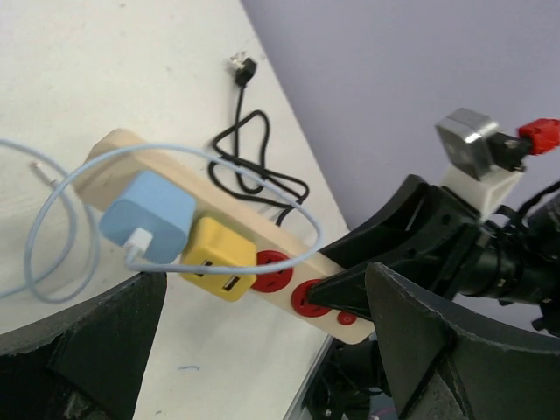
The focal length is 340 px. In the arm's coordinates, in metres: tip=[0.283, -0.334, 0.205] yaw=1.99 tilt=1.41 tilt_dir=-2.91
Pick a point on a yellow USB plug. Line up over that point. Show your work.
Yellow USB plug: pixel (219, 257)
Spot straight below the gripper: (79, 321)
Error right in the image: about 0.004 m
Error up in the image: about 0.016 m
Image right, in the arm's axes = (cos(yaw), sin(yaw)) = (cos(1.99), sin(1.99)) = (-0.407, 0.913)
Image up, in the arm's axes = (-sin(yaw), cos(yaw)) = (-0.913, -0.407)
Move = error right * image right + error up * image up = 0.004 * (-0.407, 0.913) + 0.016 * (-0.913, -0.407) = (-0.016, -0.003) m
Goal = tip + move = (0.283, -0.334) + (-0.016, -0.003) = (0.267, -0.337) m
Length of the move = sqrt((-0.016)^2 + (-0.003)^2) = 0.016 m
Already lined up (within 0.02 m)? 0.016 < 0.02, so yes
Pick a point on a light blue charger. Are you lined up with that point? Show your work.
Light blue charger: pixel (147, 213)
Spot straight below the gripper: (79, 321)
Error right in the image: about -0.039 m, after correcting for the viewing angle (in raw pixels, the point is right of the landing spot)
Error up in the image: about 0.025 m
Image right, in the arm's axes = (cos(yaw), sin(yaw)) = (cos(1.99), sin(1.99)) = (-0.407, 0.913)
Image up, in the arm's axes = (-sin(yaw), cos(yaw)) = (-0.913, -0.407)
Move = error right * image right + error up * image up = -0.039 * (-0.407, 0.913) + 0.025 * (-0.913, -0.407) = (-0.007, -0.046) m
Goal = tip + move = (0.283, -0.334) + (-0.007, -0.046) = (0.276, -0.380) m
Length of the move = sqrt((-0.007)^2 + (-0.046)^2) = 0.047 m
Lined up (within 0.02 m)? 0.047 >= 0.02, so no
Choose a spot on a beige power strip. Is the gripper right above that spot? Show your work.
Beige power strip: pixel (162, 162)
Spot straight below the gripper: (79, 321)
Error right in the image: about -0.028 m, after correcting for the viewing angle (in raw pixels, the point is right of the landing spot)
Error up in the image: about 0.069 m
Image right, in the arm's axes = (cos(yaw), sin(yaw)) = (cos(1.99), sin(1.99)) = (-0.407, 0.913)
Image up, in the arm's axes = (-sin(yaw), cos(yaw)) = (-0.913, -0.407)
Move = error right * image right + error up * image up = -0.028 * (-0.407, 0.913) + 0.069 * (-0.913, -0.407) = (-0.052, -0.054) m
Goal = tip + move = (0.283, -0.334) + (-0.052, -0.054) = (0.231, -0.388) m
Length of the move = sqrt((-0.052)^2 + (-0.054)^2) = 0.075 m
Lined up (within 0.02 m)? 0.075 >= 0.02, so no
